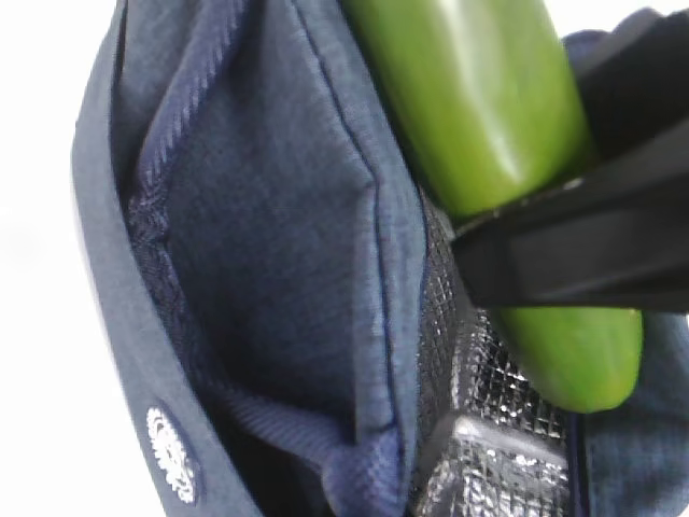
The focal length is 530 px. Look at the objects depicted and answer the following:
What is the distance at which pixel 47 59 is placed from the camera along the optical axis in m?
0.28

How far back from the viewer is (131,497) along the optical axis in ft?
0.78

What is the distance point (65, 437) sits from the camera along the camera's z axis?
0.23 meters

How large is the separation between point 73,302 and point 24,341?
0.085ft

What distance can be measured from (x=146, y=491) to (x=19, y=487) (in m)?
0.05

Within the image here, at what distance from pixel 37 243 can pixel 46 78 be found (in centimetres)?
8.8

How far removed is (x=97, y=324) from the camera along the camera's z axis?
25.1 centimetres

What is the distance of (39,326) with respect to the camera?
0.24m

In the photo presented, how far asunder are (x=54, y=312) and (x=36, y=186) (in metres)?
0.06

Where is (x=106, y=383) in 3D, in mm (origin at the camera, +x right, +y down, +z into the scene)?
(-110, 66, 246)

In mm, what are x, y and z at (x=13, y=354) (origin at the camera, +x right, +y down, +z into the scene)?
(-146, 50, 236)

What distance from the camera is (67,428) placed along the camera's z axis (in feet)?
0.77

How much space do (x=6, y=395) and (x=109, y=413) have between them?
0.139ft

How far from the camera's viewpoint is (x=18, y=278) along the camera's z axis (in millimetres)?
245

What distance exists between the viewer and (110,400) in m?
0.24

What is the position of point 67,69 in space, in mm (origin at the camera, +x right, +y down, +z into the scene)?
(-145, -90, 279)

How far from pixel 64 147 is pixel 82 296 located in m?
0.08

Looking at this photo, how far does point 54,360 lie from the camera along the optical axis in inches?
9.48
